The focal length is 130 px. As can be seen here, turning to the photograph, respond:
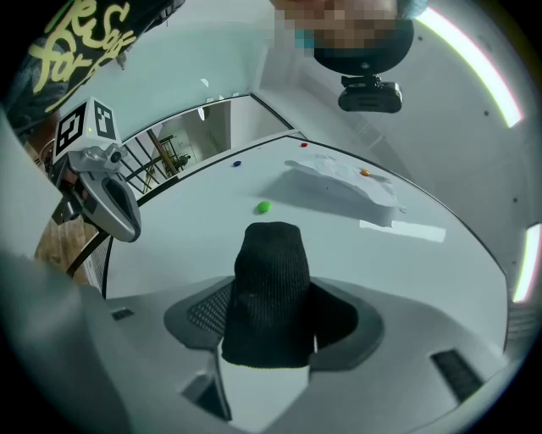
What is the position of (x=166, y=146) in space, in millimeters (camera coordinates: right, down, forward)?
(-3501, -2328, 3276)

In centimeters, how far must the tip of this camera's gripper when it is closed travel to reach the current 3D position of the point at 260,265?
1.9

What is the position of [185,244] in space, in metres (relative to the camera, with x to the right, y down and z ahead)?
(-0.174, 0.059, 0.231)

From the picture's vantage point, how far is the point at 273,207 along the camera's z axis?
278mm

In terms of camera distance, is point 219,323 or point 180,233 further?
point 180,233

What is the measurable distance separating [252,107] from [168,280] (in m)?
1.96

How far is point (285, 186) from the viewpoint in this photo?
1.069 feet

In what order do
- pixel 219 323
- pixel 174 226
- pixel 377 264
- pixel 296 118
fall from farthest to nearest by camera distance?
pixel 296 118 > pixel 174 226 > pixel 377 264 > pixel 219 323

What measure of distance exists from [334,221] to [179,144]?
509.0 cm

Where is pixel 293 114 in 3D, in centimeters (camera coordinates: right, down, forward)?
(25.8, -117.3, 124.2)

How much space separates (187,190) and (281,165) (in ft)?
1.03

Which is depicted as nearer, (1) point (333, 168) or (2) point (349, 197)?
(2) point (349, 197)

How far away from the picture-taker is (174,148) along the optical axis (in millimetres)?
3364

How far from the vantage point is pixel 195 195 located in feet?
1.12

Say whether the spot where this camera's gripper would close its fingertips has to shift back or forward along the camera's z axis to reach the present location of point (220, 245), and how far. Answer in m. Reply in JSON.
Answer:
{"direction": "forward", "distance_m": 0.118}

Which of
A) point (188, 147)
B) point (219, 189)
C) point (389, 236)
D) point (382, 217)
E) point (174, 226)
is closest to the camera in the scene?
point (389, 236)

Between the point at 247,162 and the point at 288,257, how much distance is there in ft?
1.41

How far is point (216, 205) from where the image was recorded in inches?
11.85

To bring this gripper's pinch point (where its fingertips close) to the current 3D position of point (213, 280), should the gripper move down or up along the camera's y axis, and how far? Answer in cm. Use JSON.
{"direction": "down", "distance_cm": 4.9}

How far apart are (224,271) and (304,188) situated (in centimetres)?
25.5

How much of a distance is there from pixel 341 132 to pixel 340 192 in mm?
1719

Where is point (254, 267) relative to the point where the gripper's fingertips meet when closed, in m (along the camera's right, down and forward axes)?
(-0.006, -0.013, -0.012)

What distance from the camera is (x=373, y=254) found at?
0.590 feet

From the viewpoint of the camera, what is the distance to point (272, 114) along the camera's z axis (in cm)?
125.4

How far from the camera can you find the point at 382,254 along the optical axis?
0.18 m

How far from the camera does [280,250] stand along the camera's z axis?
3.97 inches

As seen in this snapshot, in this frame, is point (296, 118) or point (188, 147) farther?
point (188, 147)
